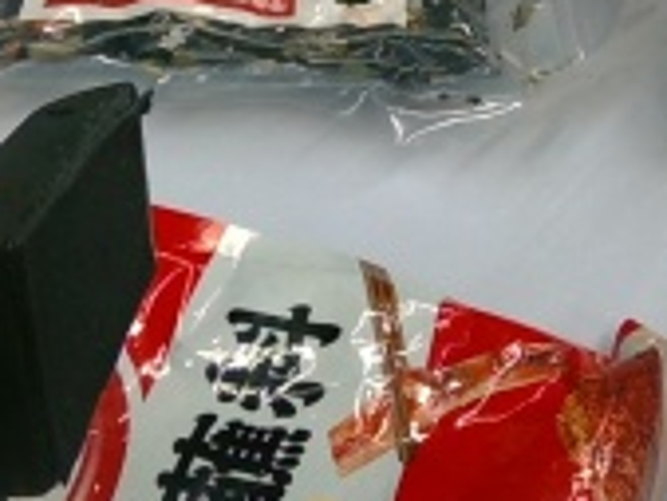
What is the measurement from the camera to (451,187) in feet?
0.78

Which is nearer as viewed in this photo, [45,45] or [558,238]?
[558,238]

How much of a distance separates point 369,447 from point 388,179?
0.09m

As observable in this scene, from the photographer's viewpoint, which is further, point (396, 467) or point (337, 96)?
point (337, 96)

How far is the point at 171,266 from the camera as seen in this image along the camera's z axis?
0.693ft

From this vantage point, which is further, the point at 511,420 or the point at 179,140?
the point at 179,140

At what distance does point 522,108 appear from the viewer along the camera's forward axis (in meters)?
0.26

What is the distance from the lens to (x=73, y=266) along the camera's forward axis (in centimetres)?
8.4

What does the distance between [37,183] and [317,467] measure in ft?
0.35

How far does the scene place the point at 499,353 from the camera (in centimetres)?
18.6

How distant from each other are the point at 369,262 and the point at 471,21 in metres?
0.10

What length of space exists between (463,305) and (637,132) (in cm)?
10.1

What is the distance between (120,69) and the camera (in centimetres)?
24.5

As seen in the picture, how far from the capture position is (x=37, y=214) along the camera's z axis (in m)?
0.08

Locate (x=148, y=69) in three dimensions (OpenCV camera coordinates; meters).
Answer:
(-0.053, -0.052, 0.244)

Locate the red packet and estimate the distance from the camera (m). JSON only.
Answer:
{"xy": [317, 491], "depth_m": 0.171}

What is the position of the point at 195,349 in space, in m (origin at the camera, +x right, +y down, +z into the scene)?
(-0.031, 0.022, 0.196)

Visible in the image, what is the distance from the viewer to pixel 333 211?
23.1 cm
